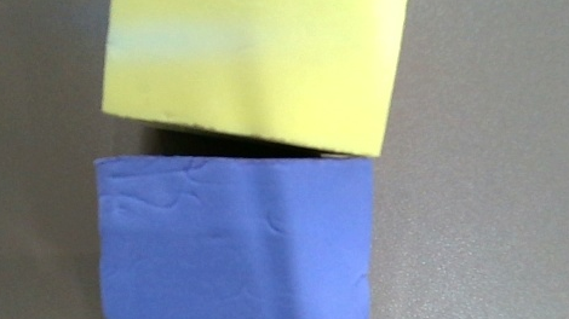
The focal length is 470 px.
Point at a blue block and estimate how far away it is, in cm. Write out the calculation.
Position in the image: (236, 290)
Edge pixels: (101, 297), (369, 288)
Size in pixels = √((369 - 101)² + (297 - 288)²) = 268 px
True size ≈ 5.6 cm
Depth = focal length · true size / size in pixels = 470 · 5.6 / 268 = 9.8 cm
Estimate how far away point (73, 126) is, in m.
0.157
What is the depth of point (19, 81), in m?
0.156
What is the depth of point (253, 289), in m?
0.097
